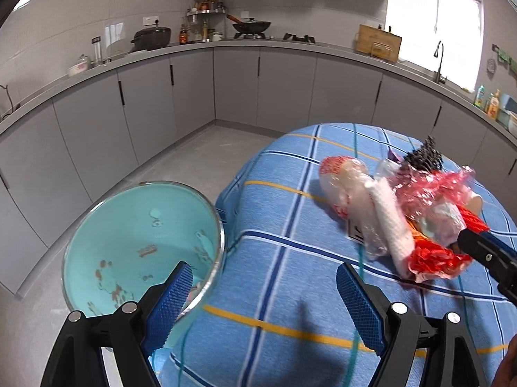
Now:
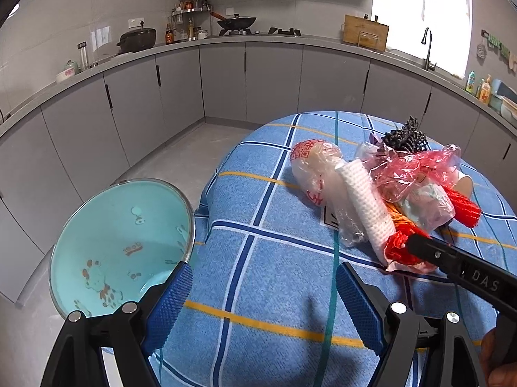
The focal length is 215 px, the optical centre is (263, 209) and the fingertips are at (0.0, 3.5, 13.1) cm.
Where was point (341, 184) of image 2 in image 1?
[370, 201]
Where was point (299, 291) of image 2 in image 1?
[329, 301]
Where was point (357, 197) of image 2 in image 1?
[384, 214]
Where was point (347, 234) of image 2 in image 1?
[372, 248]
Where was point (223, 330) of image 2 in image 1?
[254, 338]
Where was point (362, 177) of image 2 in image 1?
[388, 195]
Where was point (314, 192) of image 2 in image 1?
[341, 206]
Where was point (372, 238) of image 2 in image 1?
[394, 252]
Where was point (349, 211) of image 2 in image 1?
[375, 227]
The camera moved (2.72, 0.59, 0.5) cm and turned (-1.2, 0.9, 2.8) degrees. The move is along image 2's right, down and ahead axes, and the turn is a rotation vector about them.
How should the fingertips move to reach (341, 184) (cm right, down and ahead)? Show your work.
Same point in image 1: (370, 201)
Lens distortion: too large to triangulate
Depth by eye: about 17.6 cm
Right of the camera: about 6.8 cm
Down from the camera: about -2.1 cm
Offset = (right, down, depth) - fingertips = (6.8, -2.1, 17.6) - (0.0, 3.5, 13.1) = (6.8, -5.6, 4.5) cm
Between the fingers? no
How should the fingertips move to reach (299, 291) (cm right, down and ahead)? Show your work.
Same point in image 1: (329, 301)
Lens distortion: too large to triangulate
Depth by eye: about 15.3 cm
Right of the camera: about 2.7 cm
Down from the camera: about 6.3 cm
Offset = (right, down, depth) - fingertips = (2.7, 6.3, 15.3) - (0.0, 3.5, 13.1) = (2.7, 2.8, 2.2) cm
Between the fingers? no
